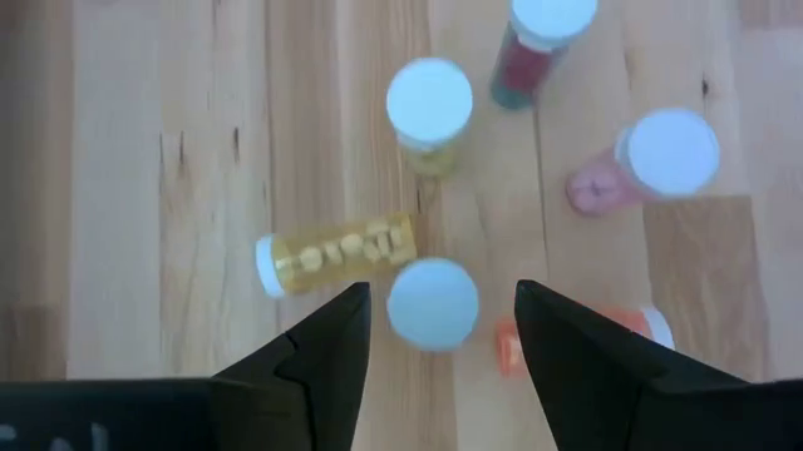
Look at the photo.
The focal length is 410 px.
In comparison to the white round cap seen at (673,145), how is the yellow bottle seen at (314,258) placed relative to the camera: closer or farther? Answer: Farther.
Should the gripper translate right or left in the image frame to decrease separation from the white round cap seen at (673,145)? Answer: Right.
Considering only the image's vertical axis, to reach the yellow bottle, which way does the white round cap seen at (673,145) need to move? Answer: Down.
Should the robot shift its gripper right or left to close the space between the gripper and the yellow bottle? Answer: Left.
